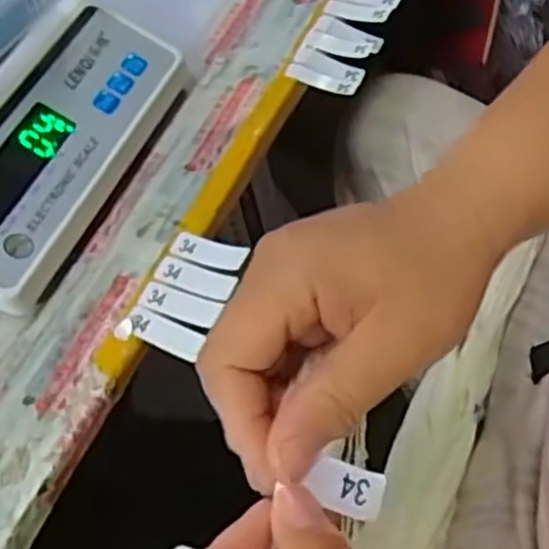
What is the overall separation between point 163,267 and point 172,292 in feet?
0.06

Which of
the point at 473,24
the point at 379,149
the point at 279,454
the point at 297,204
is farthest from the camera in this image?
the point at 297,204

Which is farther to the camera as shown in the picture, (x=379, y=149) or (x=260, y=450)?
(x=379, y=149)

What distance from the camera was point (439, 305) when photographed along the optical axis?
0.24 meters

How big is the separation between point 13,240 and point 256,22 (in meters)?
0.23

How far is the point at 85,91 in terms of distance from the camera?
1.486 feet

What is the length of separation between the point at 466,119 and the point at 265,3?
18.9 centimetres

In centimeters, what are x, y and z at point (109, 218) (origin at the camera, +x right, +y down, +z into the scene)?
(-9.7, -3.5, 45.7)

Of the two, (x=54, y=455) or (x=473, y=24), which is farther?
(x=473, y=24)

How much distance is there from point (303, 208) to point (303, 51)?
2.212ft

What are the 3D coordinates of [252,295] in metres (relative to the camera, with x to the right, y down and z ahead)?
(-0.006, 0.006, 0.241)

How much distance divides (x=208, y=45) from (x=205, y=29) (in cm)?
2.2

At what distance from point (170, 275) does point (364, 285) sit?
0.21 meters

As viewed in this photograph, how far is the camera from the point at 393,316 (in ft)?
0.79

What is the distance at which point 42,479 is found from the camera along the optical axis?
0.39m

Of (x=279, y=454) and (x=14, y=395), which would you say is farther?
(x=14, y=395)

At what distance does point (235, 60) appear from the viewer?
0.50m

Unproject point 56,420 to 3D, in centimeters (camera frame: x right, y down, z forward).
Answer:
(-10.8, 7.1, 40.2)

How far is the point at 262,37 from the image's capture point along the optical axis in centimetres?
50.7

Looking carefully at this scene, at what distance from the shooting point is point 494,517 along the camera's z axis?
45.7 cm

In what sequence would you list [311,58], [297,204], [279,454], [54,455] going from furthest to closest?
[297,204], [311,58], [54,455], [279,454]

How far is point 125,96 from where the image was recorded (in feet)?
1.50

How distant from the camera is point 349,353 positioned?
0.786 feet
